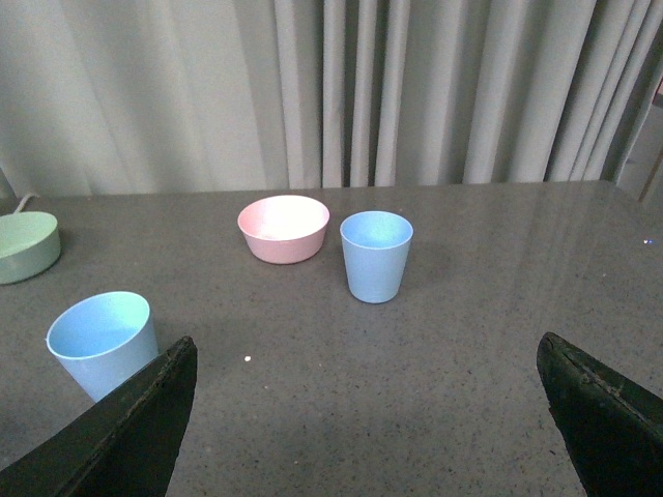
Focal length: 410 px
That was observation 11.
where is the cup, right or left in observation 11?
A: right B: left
B
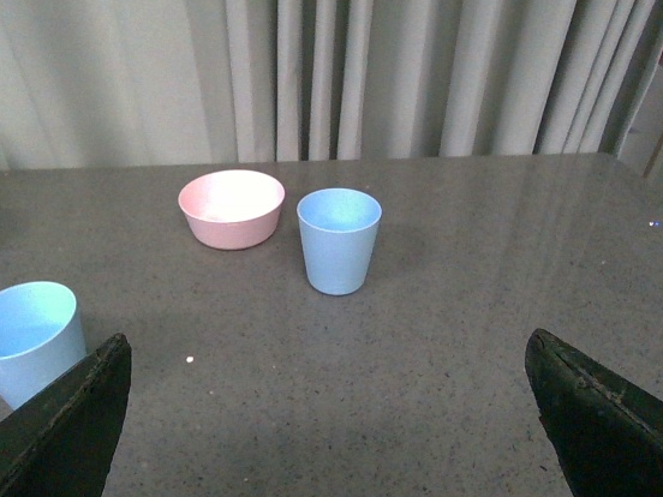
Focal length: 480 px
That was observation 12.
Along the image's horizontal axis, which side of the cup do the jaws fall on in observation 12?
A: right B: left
A
